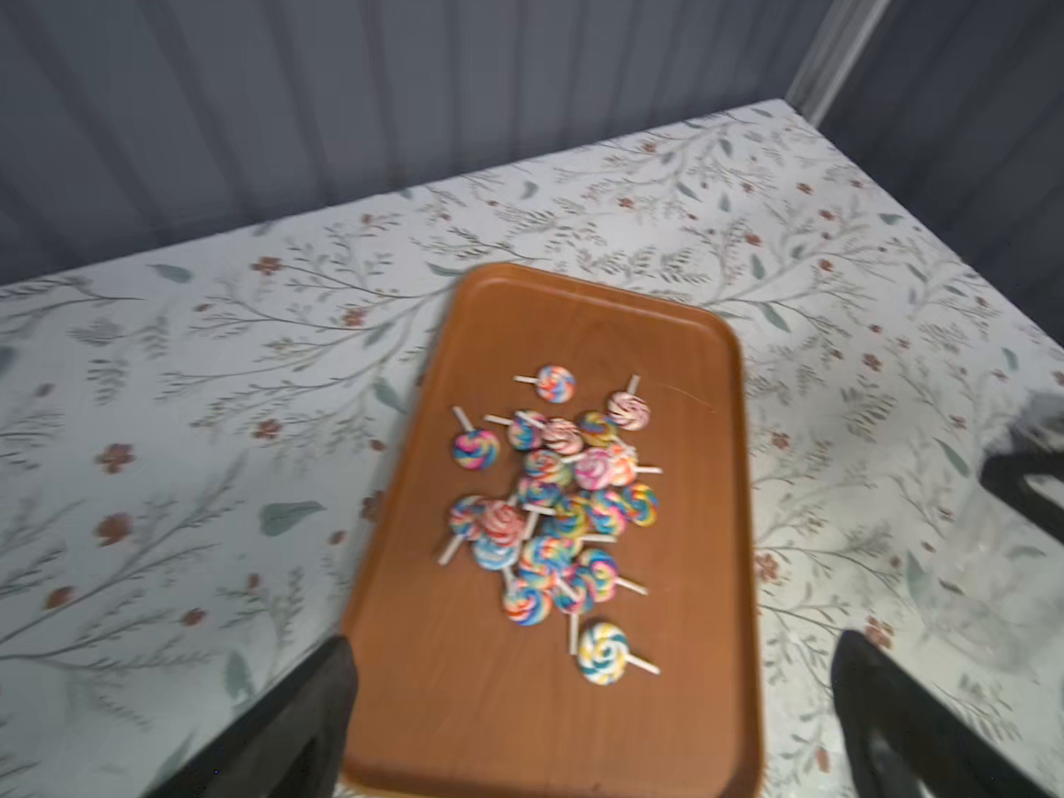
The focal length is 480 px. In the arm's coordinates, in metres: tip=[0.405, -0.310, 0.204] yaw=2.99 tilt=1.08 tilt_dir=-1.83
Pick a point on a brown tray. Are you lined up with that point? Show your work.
Brown tray: pixel (483, 726)
Where the gripper would land if lowered straight down: (523, 703)
Gap right in the picture ~ -0.020 m
Gap up in the picture ~ -0.009 m
Picture right, in the arm's axes = (cos(yaw), sin(yaw)) = (cos(2.99), sin(2.99)) = (-0.989, 0.151)
Picture up, in the arm's axes = (-sin(yaw), cos(yaw)) = (-0.151, -0.989)
Move = gap right * picture right + gap up * picture up = -0.020 * (-0.989, 0.151) + (-0.009) * (-0.151, -0.989) = (0.021, 0.006) m
New position = tip + move = (0.405, -0.310) + (0.021, 0.006) = (0.426, -0.304) m
Distance to move = sqrt(0.021**2 + 0.006**2) = 0.022 m
Lined up (within 0.02 m)? 0.022 >= 0.02, so no
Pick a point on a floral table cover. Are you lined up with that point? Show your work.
Floral table cover: pixel (155, 410)
Where the gripper would land if lowered straight down: (523, 703)
Gap right in the picture ~ -0.227 m
Gap up in the picture ~ 0.136 m
Picture right, in the arm's axes = (cos(yaw), sin(yaw)) = (cos(2.99), sin(2.99)) = (-0.989, 0.151)
Picture up, in the arm's axes = (-sin(yaw), cos(yaw)) = (-0.151, -0.989)
Move = gap right * picture right + gap up * picture up = -0.227 * (-0.989, 0.151) + 0.136 * (-0.151, -0.989) = (0.204, -0.169) m
New position = tip + move = (0.405, -0.310) + (0.204, -0.169) = (0.609, -0.479) m
Distance to move = sqrt(0.204**2 + (-0.169)**2) = 0.265 m
Lined up (within 0.02 m)? 0.265 >= 0.02, so no
